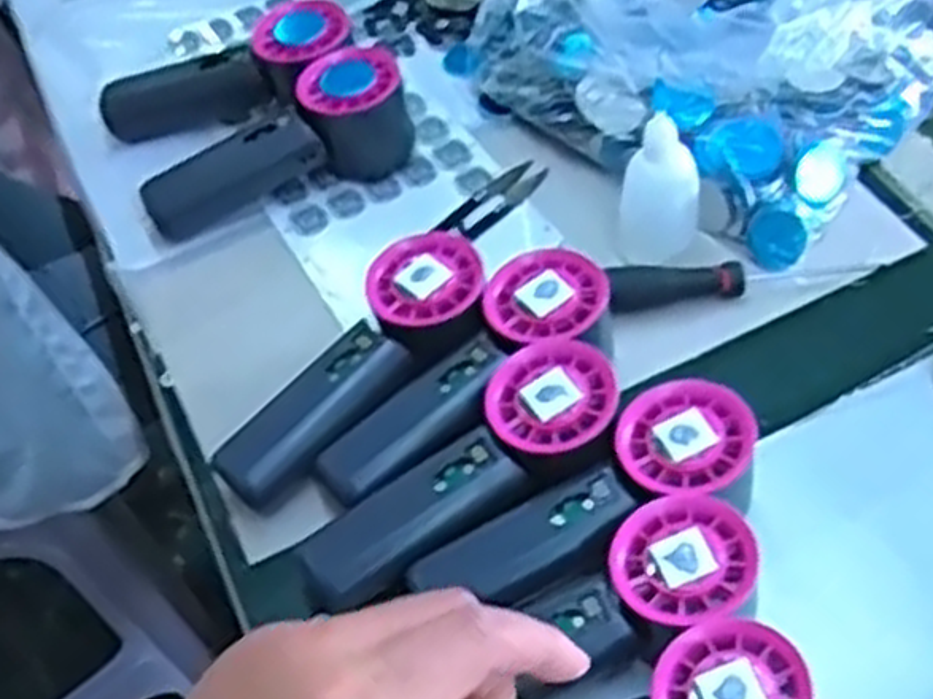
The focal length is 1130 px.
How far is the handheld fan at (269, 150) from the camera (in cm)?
63.2
